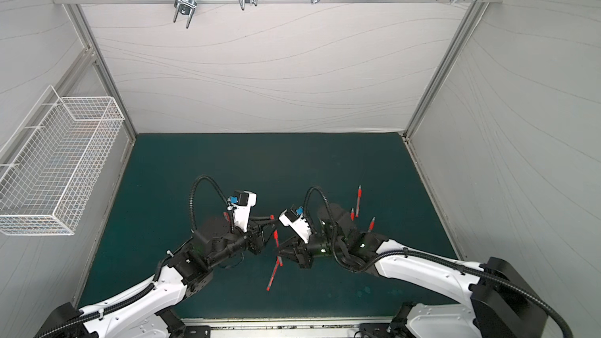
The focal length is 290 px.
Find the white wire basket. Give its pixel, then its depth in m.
(45, 178), 0.700 m
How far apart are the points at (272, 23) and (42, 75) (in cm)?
65.4
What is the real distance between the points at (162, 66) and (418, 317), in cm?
103.6
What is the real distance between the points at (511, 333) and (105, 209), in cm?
113.0
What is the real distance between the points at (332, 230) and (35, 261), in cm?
72.6
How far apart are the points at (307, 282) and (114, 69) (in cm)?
95.7
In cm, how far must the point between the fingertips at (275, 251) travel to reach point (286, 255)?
3.4
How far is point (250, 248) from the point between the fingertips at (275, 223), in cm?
10.4
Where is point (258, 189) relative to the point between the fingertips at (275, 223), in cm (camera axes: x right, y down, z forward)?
-4.4, -9.2, -4.7
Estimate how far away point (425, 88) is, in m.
1.108
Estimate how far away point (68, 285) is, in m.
0.840
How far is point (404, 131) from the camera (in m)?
1.270
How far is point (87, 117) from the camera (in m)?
0.823
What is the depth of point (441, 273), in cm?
49.6
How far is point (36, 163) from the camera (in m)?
0.689
